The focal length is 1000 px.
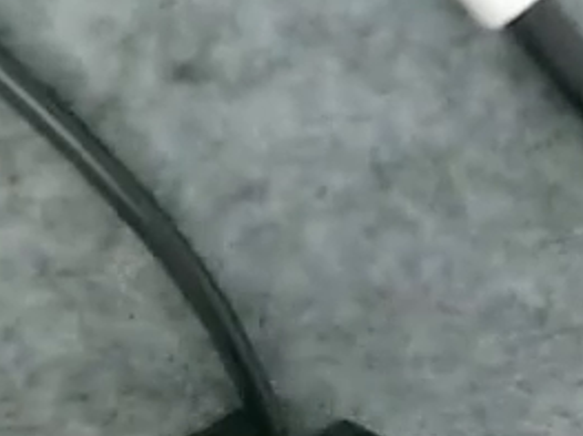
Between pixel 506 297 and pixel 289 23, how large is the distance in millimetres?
39

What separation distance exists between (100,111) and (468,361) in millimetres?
50

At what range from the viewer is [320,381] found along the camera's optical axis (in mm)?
116

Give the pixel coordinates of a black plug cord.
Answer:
(21,96)

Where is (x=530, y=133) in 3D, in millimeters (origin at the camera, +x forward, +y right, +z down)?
(105, 25, -9)

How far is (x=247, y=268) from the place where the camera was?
11.1cm

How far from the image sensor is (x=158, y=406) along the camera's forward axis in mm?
115

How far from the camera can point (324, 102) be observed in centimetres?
10.5

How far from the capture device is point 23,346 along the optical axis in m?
0.11

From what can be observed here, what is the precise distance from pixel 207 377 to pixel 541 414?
0.04 m

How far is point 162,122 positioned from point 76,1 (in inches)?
0.56

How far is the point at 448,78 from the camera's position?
0.10 meters

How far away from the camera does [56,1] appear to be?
10.2 centimetres

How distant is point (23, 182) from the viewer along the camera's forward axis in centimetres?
10.6

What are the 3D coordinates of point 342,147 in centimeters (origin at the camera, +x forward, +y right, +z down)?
(10.6, 0.5, -0.7)
